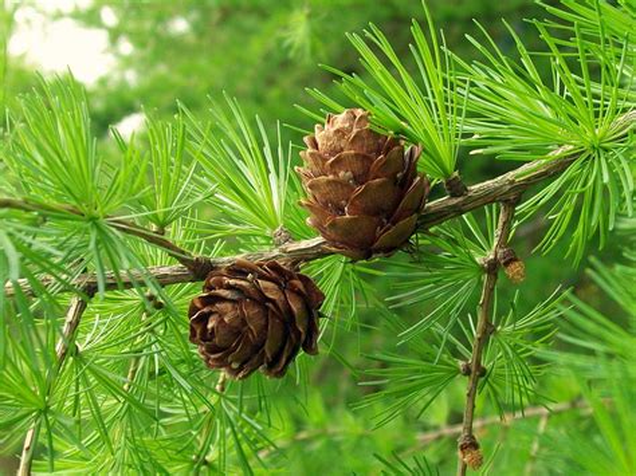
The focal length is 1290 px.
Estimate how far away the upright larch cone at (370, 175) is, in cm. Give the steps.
Edges: (356, 108), (356, 260)
Physical size ≈ 3.0 cm
Apparent size = 260 - 108 = 152 px
Depth = focal length * physical size / apparent size = 1290 * 3.0 / 152 = 25.5 cm
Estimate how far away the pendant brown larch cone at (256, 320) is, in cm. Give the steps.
Edges: (187, 315), (321, 315)
Physical size ≈ 2.6 cm
Apparent size = 321 - 187 = 134 px
Depth = focal length * physical size / apparent size = 1290 * 2.6 / 134 = 25.0 cm
